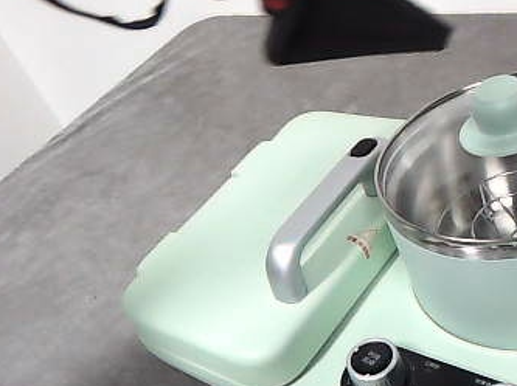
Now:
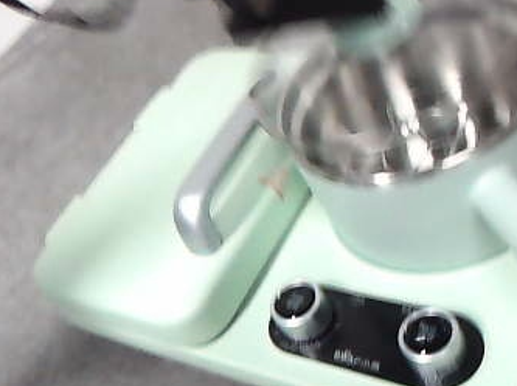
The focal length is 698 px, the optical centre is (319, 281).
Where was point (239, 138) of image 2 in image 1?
[338, 195]
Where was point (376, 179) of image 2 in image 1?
[463, 247]
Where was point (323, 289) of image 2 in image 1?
[400, 350]
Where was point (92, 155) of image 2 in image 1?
[182, 195]
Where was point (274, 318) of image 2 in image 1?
[348, 373]
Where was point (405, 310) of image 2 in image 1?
[481, 382]
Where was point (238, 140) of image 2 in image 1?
[333, 199]
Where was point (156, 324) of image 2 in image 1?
[232, 363]
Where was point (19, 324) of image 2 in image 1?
[95, 346]
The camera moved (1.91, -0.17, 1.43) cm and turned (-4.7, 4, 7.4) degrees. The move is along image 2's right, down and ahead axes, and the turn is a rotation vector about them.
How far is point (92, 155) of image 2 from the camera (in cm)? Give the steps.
In image 1: (182, 195)
Lens distortion: small
Without the rotation = (182, 195) rotated by (4.7, -4, -7.4) degrees = (115, 157)
Shift in x = 115 - 92 = 23 px
Pixels from centre = 115 - 319 = -204 px
Depth = (focal length * move right - pixels from centre * move ahead) / shift = (698 * 1.91 - (-204) * 1.43) / 23 = (1333.18 - (-291.72)) / 23 = 1624.9 / 23 = 70.6 cm
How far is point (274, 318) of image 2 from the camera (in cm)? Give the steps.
In image 1: (348, 373)
Lens distortion: small
Without the rotation = (348, 373) rotated by (4.7, -4, -7.4) degrees = (307, 314)
Shift in x = 307 - 274 = 33 px
Pixels from centre = 307 - 319 = -12 px
Depth = (focal length * move right - pixels from centre * move ahead) / shift = (698 * 1.91 - (-12) * 1.43) / 33 = (1333.18 - (-17.16)) / 33 = 1350.34 / 33 = 40.9 cm
